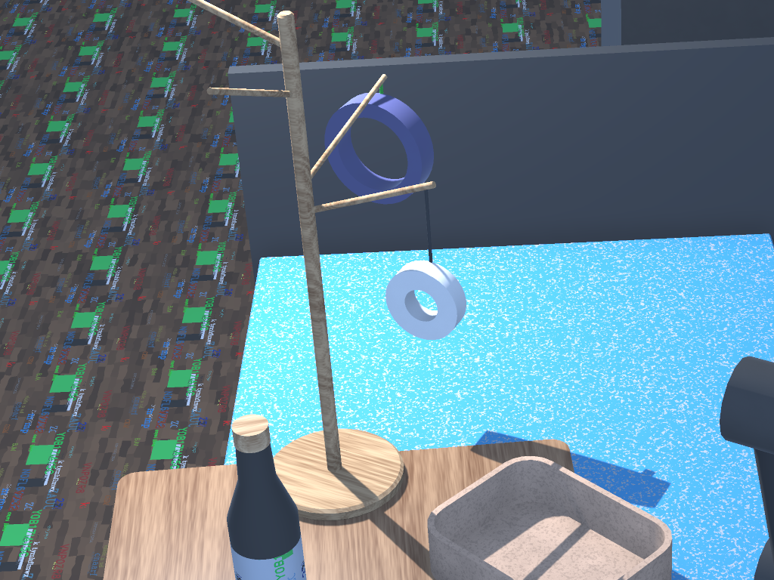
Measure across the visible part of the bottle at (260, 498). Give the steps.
Physical size ≈ 4.9 cm
Opposite edges: (230, 503), (289, 495)
Size in pixels = sqrt((289 - 230)^2 + (503 - 495)^2) = 60 px
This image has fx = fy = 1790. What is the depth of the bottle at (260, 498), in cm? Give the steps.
Distance from the camera = focal length * physical size / size in pixels = 1790 * 4.9 / 60 = 146.2 cm
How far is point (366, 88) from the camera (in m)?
2.013
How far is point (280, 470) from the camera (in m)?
1.748
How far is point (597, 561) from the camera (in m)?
1.617
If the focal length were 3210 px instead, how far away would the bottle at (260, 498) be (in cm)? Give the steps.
Distance from the camera = focal length * physical size / size in pixels = 3210 * 4.9 / 60 = 262.2 cm
